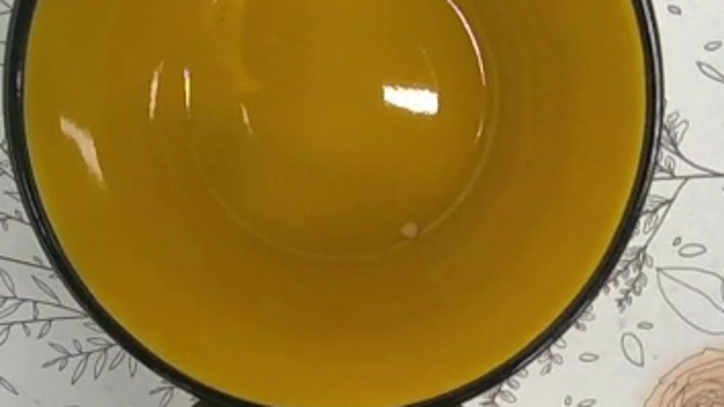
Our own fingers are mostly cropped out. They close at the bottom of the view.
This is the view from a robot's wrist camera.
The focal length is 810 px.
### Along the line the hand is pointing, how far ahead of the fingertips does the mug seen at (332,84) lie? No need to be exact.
7 cm.

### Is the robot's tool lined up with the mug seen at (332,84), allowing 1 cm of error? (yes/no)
No.

